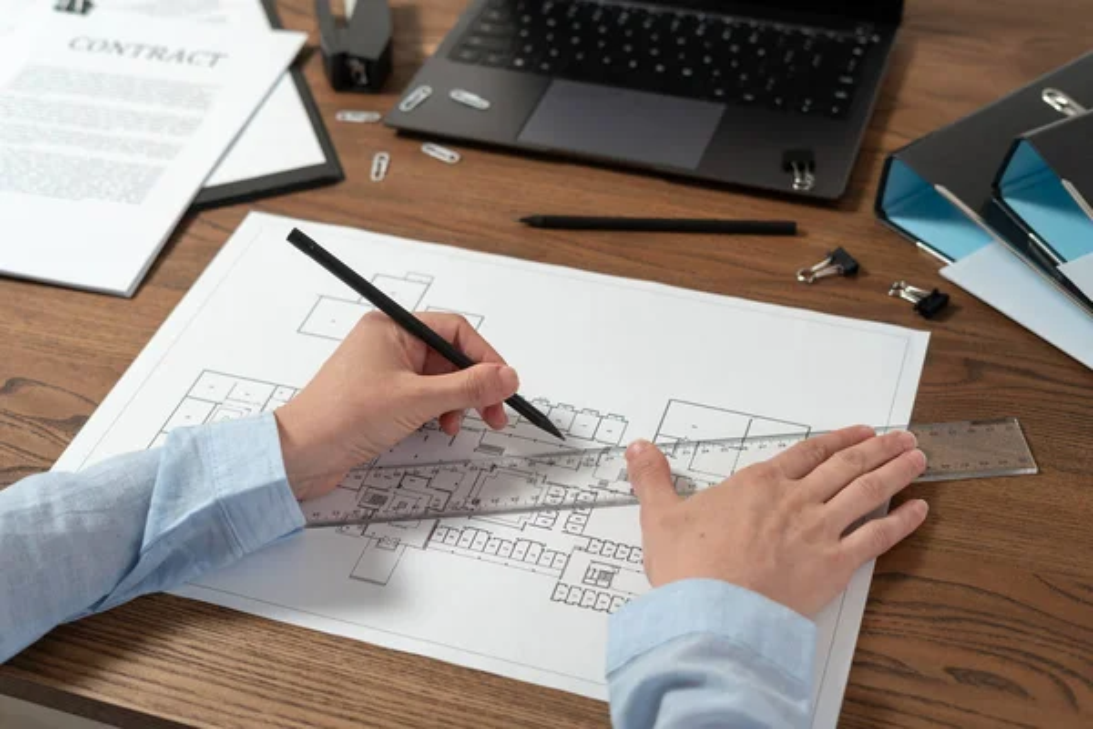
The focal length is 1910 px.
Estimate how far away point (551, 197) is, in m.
1.223
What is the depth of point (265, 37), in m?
1.368
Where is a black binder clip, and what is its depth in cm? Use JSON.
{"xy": [829, 266], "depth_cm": 115.7}
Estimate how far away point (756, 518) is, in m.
0.979
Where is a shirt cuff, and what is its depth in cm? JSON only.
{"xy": [713, 620], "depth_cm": 93.1}
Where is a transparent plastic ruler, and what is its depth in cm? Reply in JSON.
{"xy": [611, 472], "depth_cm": 103.7}
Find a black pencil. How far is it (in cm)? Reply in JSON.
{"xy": [408, 319], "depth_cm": 106.1}
